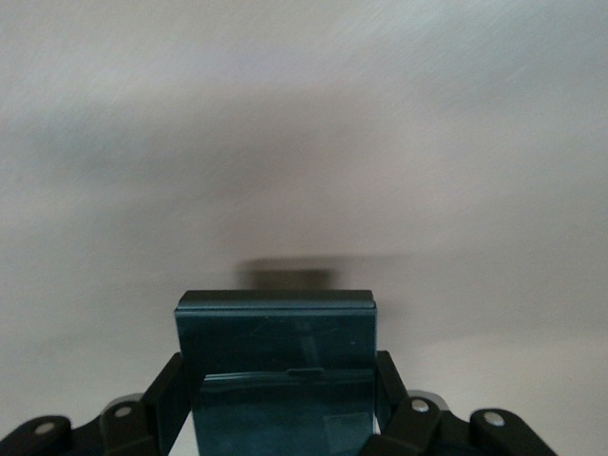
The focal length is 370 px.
the black phone at <275, 346> or the spot at <273, 133> in front:
the black phone at <275, 346>
the spot at <313, 400> vs the spot at <54, 156> farther:
the spot at <54, 156>
closest between the spot at <293, 73> and the spot at <570, 402>:
the spot at <293, 73>
the black phone at <275, 346> to the spot at <370, 46> straight line:
4 inches
the spot at <291, 235> z-depth:
6 inches
the spot at <370, 46> depth:
5 inches
